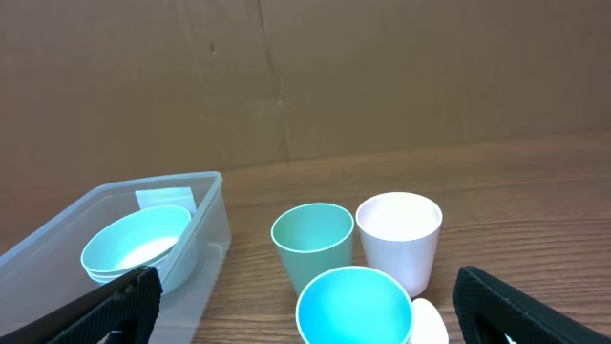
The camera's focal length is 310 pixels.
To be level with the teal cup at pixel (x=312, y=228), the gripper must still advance 20.4 cm.
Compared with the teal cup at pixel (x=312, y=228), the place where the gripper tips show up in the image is lower.
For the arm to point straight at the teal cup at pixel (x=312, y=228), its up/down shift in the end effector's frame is 12.3 cm down.
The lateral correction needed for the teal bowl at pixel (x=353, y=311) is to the right.
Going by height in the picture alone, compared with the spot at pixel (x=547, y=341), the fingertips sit higher.
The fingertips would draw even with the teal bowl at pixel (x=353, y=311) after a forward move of 10.3 cm.
